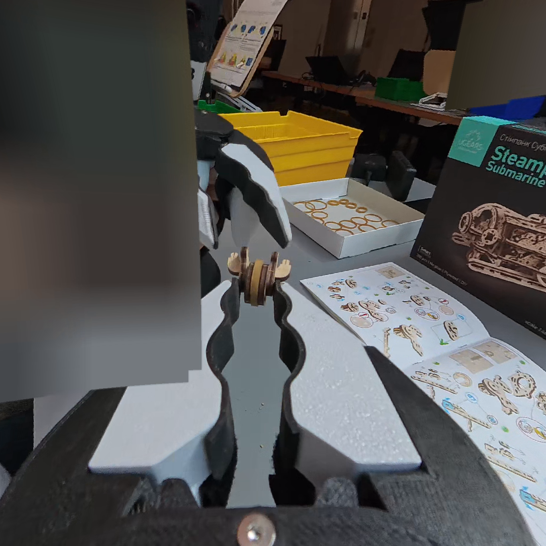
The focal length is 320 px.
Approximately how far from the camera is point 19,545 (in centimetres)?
4.6

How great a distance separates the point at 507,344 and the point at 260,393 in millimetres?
250

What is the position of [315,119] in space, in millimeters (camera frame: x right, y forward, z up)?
(84, 707, 306)

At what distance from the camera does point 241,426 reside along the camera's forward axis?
0.748 feet

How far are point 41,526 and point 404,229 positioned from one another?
0.497m

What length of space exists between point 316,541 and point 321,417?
0.027m

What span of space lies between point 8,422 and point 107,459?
421 millimetres

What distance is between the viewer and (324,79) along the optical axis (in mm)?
2546

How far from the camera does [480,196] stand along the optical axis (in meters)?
0.371

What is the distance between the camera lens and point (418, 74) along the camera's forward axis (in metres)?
3.585

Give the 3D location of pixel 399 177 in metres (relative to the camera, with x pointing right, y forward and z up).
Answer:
(0.234, 0.637, 0.171)

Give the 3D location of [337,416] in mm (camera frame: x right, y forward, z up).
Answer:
(14, 71, -33)

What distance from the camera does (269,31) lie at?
110.7 centimetres

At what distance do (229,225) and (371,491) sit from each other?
1.490 ft

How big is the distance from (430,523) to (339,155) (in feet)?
2.107

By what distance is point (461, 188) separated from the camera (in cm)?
38.7

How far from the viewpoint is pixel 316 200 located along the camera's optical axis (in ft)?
2.007

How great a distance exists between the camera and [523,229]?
34.1cm
